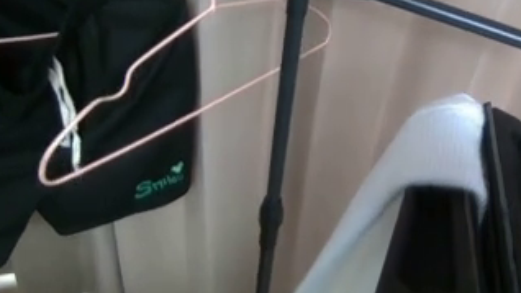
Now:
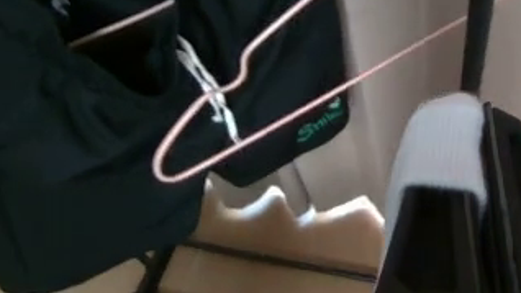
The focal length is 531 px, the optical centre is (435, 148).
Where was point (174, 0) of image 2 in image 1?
[59, 33]
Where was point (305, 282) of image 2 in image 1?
out of view
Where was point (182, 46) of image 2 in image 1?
[54, 66]
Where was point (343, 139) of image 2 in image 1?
[174, 231]
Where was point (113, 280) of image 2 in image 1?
out of view
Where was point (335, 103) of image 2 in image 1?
[178, 166]
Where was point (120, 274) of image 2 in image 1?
out of view
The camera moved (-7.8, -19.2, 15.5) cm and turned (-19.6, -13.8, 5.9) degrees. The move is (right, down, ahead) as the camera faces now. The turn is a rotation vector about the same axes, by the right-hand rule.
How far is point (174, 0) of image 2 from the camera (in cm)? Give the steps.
Match in image 1: (59, 33)
Lens distortion: too large to triangulate
Depth: about 52.7 cm
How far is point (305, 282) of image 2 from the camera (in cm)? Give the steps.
Match in image 1: out of view, so can't triangulate
Depth: about 139.2 cm
